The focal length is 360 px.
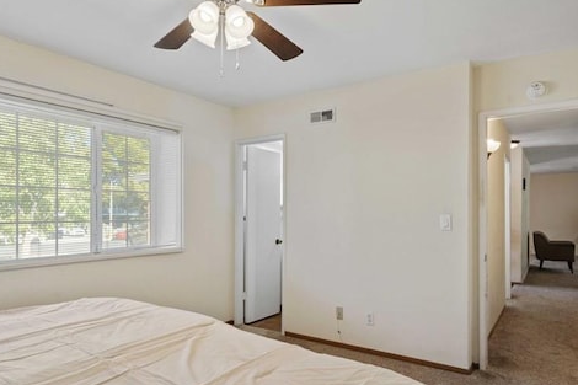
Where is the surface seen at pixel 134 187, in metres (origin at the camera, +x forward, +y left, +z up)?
(3.34, 1.38, 0.03)

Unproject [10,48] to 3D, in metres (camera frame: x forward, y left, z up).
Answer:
(2.62, 1.87, 0.96)

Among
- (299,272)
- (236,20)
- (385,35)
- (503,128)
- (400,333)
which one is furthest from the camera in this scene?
(503,128)

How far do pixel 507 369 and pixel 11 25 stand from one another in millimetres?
4260

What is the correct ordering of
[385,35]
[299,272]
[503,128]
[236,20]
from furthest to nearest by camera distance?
[503,128], [299,272], [385,35], [236,20]

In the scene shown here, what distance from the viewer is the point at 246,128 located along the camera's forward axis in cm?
412

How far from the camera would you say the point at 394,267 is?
3.07 meters

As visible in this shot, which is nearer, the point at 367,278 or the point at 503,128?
the point at 367,278

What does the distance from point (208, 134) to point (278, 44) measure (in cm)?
212

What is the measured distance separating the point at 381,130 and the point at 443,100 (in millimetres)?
546

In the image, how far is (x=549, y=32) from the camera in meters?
2.37

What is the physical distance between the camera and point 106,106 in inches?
122

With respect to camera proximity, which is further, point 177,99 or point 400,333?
point 177,99

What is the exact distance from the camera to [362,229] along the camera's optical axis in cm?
326

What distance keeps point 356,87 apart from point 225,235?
206cm

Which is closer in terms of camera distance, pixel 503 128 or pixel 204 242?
pixel 204 242

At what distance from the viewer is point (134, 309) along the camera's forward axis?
6.92 feet

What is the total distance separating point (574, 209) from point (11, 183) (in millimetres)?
12144

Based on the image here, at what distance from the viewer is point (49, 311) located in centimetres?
210

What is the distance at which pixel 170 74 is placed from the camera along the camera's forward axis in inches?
126

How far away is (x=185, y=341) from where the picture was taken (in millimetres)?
1628

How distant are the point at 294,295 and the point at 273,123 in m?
1.81

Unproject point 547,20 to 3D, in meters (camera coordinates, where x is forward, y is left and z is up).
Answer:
(2.23, -1.57, 1.04)
